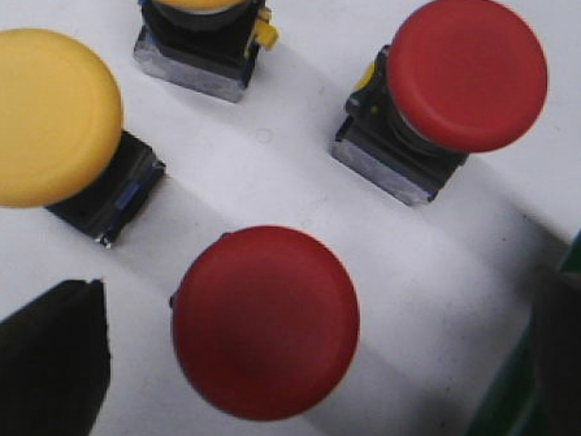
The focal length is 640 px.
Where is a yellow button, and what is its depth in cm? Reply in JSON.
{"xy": [25, 109], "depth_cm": 13.1}
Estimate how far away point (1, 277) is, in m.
0.194
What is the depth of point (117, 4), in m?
0.217
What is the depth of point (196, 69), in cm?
19.4
